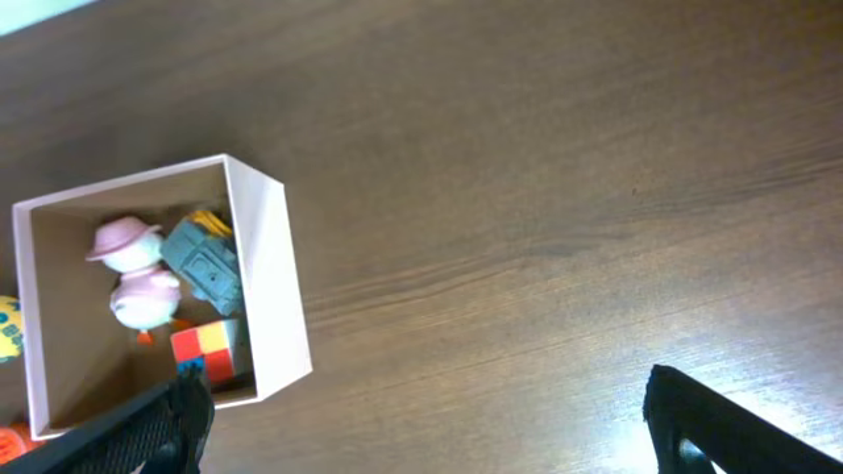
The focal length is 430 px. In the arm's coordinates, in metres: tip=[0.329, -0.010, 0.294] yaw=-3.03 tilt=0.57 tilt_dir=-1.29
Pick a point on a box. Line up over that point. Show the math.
Box: at (92, 369)
Going straight down, the gripper lands at: (454, 315)
Gap right in the picture ≈ -0.323 m
Gap up in the picture ≈ -0.049 m
Picture right, in the arm's axes = (cos(yaw), sin(yaw)) = (cos(-3.03), sin(-3.03)) = (-0.994, -0.111)
Picture up, in the arm's axes = (-sin(yaw), cos(yaw)) = (0.111, -0.994)
Move = gap right · picture right + gap up · picture up = -0.323 · (-0.994, -0.111) + (-0.049) · (0.111, -0.994) = (0.316, 0.085) m
New position = tip + move = (0.329, -0.010) + (0.316, 0.085) = (0.645, 0.075) m
Length of the move = √(0.316² + 0.085²) = 0.327 m
Lined up to begin with (within 0.02 m)? 0.327 ≥ 0.02, so no
